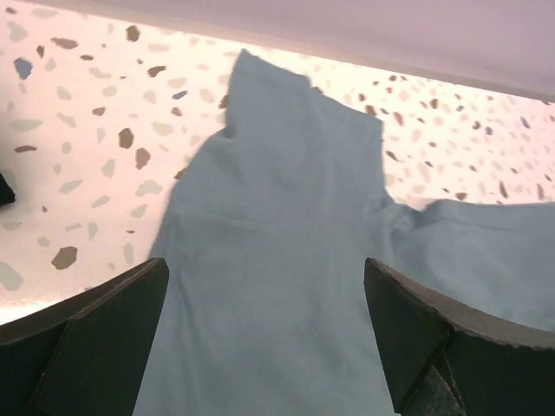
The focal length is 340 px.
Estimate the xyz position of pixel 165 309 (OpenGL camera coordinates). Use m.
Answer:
(-0.092, -0.077, -0.263)

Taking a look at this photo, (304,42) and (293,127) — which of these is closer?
(293,127)

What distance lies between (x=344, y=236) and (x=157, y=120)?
0.21 m

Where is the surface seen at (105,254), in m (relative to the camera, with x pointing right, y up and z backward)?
(-0.139, -0.034, -0.262)

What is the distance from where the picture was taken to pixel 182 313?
267 millimetres

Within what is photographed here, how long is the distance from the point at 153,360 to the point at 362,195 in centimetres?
25.1

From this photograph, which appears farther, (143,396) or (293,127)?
(293,127)

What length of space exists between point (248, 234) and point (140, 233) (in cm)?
9.1

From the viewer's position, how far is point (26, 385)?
0.07m

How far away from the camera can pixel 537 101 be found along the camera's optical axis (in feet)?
1.78

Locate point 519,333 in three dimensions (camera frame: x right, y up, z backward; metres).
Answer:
(0.050, -0.026, -0.070)

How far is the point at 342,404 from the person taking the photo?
0.28 m

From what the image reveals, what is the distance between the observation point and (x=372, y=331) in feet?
1.04

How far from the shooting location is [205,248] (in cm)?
28.9

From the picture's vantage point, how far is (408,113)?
1.412 feet

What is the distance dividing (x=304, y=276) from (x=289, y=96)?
19.8 centimetres

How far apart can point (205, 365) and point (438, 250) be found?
270 mm

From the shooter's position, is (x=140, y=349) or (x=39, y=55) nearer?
(x=140, y=349)

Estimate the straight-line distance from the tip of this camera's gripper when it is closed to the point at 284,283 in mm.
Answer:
160

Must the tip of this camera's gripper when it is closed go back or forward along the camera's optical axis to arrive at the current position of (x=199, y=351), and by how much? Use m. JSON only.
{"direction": "forward", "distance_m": 0.114}

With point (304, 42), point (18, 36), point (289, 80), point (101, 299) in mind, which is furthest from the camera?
point (304, 42)

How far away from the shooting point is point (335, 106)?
0.39m

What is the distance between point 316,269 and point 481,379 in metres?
0.26

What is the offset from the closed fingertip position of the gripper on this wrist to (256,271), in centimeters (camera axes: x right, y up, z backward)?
(-1.5, -2.9, -14.9)

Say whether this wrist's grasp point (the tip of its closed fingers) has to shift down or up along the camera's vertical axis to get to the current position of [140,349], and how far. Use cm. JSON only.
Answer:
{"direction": "down", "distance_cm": 2.5}

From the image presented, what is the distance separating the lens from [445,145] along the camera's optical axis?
17.09 inches

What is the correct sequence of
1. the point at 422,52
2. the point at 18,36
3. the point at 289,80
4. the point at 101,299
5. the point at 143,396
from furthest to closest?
the point at 422,52
the point at 289,80
the point at 18,36
the point at 143,396
the point at 101,299
